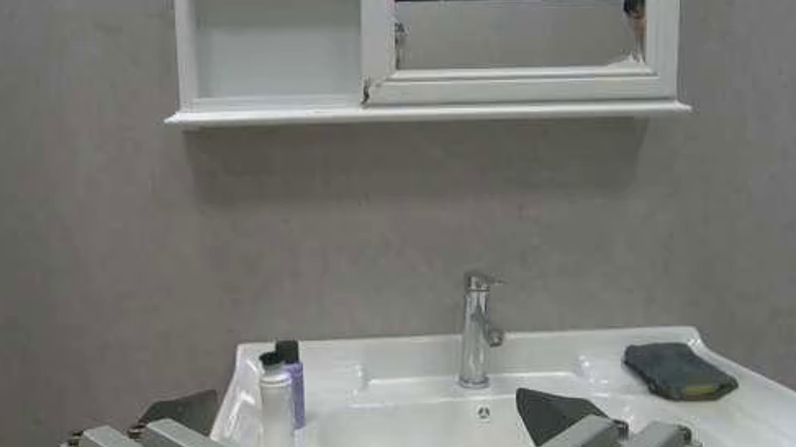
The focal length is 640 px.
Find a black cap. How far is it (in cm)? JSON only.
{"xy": [293, 344], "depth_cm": 88.5}
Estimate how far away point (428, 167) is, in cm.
105.6
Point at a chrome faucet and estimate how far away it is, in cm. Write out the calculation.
Position in the image: (483, 334)
Edge pixels: (479, 386), (486, 275)
Apparent size = √((486 - 479)² + (386 - 275)²) = 111 px
Real size ≈ 18.6 cm
Distance = focal length · real size / apparent size = 640 · 18.6 / 111 = 107.2 cm
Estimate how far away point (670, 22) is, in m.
0.919
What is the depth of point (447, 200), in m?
1.065
